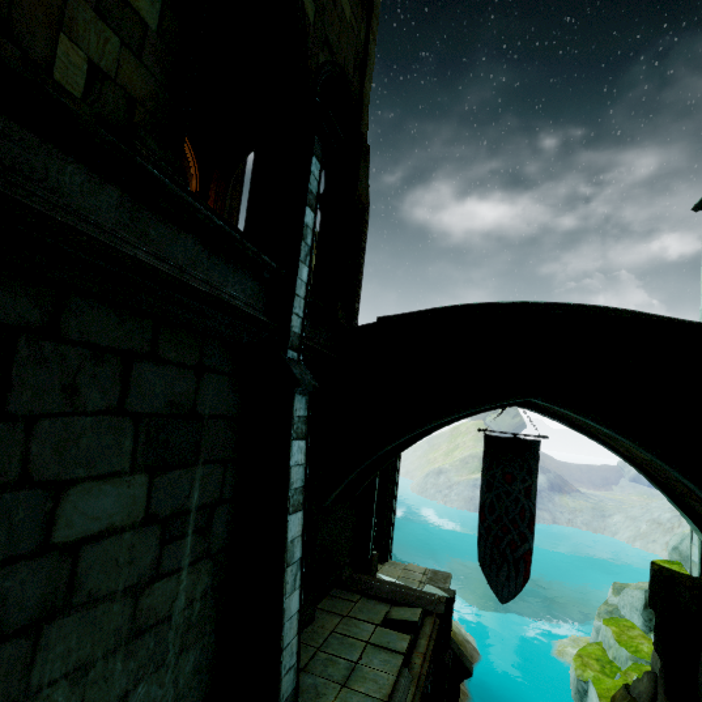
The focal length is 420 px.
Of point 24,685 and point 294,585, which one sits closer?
point 24,685

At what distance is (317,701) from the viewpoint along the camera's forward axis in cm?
653

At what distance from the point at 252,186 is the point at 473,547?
168 ft

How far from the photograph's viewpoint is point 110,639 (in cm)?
402

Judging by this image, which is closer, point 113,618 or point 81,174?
point 81,174

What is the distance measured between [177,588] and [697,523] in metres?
12.2

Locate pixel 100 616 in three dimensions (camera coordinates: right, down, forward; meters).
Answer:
(-2.51, 2.64, 3.90)

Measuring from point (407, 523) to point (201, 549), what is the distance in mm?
55309

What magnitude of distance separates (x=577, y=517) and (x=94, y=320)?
62880mm

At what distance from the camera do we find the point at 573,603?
3964 centimetres

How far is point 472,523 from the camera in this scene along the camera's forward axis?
52.7 m

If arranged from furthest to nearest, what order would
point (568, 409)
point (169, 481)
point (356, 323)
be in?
1. point (356, 323)
2. point (568, 409)
3. point (169, 481)

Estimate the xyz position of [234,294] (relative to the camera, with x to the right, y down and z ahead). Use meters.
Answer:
(-1.62, -0.76, 5.72)

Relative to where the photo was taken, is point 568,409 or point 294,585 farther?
point 568,409

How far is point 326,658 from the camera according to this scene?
7.81 metres

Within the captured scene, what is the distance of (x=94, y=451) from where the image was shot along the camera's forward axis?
12.5 feet

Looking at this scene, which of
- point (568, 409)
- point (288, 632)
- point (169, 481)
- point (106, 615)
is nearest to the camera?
point (106, 615)

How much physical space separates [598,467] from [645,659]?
244ft

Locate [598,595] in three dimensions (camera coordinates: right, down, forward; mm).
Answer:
(22981, 22963, 39311)

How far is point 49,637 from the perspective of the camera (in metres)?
3.41

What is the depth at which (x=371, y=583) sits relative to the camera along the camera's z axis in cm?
1142

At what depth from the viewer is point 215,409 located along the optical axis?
5535mm

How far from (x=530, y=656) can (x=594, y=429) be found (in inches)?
685
